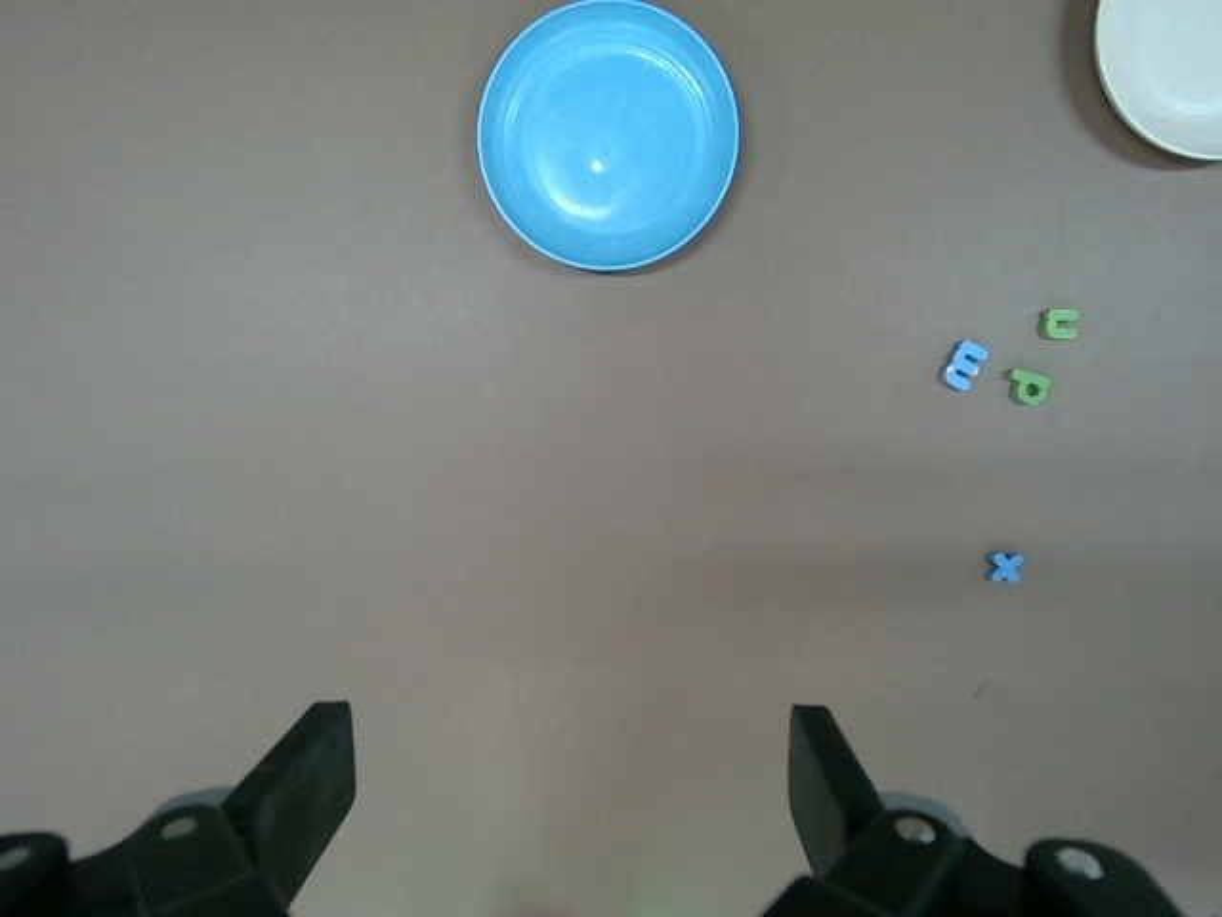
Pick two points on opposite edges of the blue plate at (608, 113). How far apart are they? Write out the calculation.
Physical size ~ 19.8 cm
Edge pixels: (478, 135), (737, 135)
Size in pixels = 737 - 478 = 259 px
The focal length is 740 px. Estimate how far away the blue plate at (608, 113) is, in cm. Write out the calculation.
Distance = focal length * physical size / size in pixels = 740 * 19.8 / 259 = 56.6 cm
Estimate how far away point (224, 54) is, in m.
0.582
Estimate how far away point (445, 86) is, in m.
0.583
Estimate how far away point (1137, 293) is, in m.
0.592
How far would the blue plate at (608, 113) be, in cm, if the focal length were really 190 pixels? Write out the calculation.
Distance = focal length * physical size / size in pixels = 190 * 19.8 / 259 = 14.5 cm
